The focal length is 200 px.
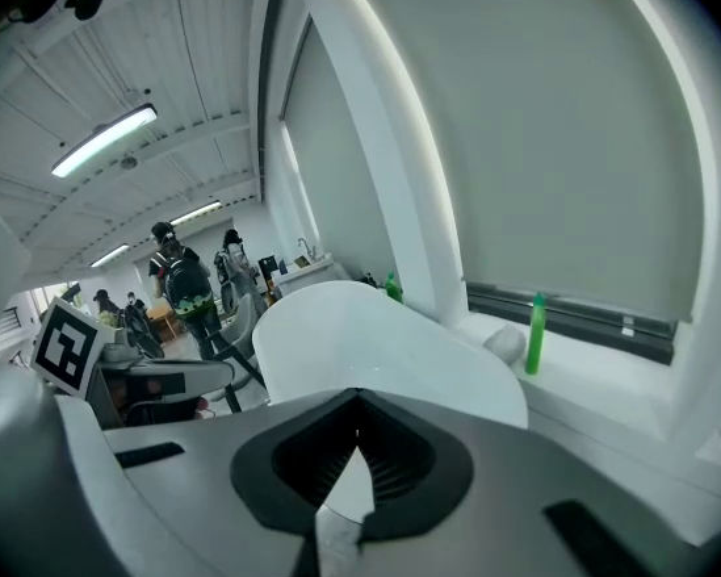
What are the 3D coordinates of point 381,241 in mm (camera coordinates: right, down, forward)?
(131, -295, 1215)

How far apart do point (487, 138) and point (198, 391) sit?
0.834 meters

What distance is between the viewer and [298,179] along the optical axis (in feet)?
6.800

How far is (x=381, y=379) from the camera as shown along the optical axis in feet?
3.356

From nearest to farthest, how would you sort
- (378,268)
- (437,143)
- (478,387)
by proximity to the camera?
(478,387) < (437,143) < (378,268)

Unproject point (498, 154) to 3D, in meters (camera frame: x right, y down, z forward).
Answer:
(0.411, -0.402, 0.461)

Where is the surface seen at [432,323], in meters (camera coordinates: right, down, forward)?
(0.267, 0.130, 0.703)

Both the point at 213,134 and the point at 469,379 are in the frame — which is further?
the point at 213,134

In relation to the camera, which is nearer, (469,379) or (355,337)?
(469,379)

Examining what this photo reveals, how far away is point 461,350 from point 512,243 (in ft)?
1.238

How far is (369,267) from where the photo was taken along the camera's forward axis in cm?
148.3

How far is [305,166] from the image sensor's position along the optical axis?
5.974ft

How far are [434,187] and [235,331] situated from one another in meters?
1.369

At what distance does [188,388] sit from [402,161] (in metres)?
0.762

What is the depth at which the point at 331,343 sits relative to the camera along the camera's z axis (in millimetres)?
1194

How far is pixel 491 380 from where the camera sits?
433 mm

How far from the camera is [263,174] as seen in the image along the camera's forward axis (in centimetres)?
348.0

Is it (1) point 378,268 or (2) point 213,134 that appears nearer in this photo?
(1) point 378,268

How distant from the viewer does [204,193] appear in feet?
10.637

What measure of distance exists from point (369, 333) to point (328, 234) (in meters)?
1.195

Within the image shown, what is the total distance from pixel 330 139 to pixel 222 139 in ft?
7.538

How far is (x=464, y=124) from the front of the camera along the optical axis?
49.9cm

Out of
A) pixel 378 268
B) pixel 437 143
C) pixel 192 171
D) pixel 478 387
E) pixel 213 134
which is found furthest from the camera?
pixel 192 171
